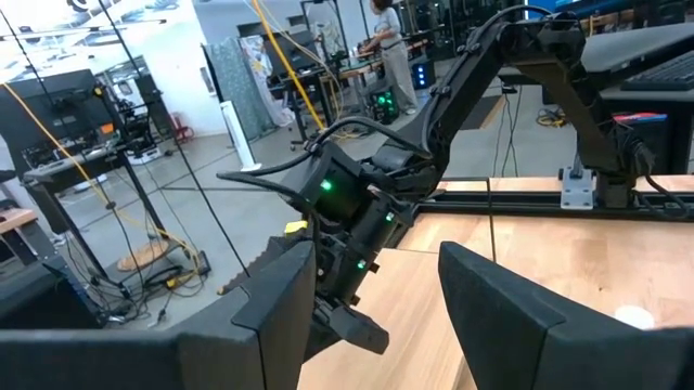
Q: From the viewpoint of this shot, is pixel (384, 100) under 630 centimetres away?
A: yes
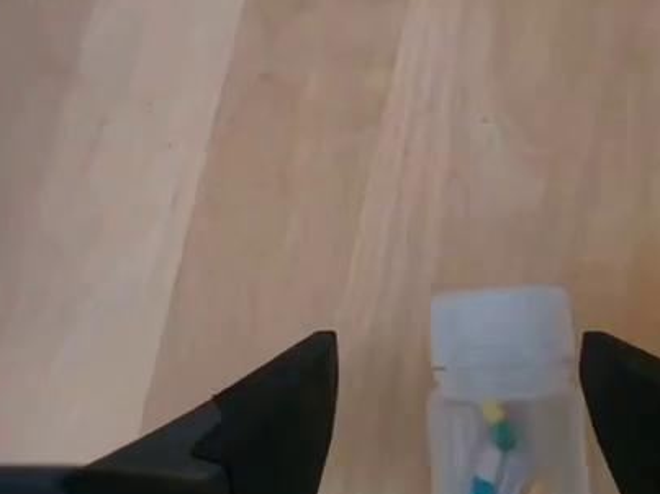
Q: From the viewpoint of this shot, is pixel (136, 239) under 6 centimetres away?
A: no
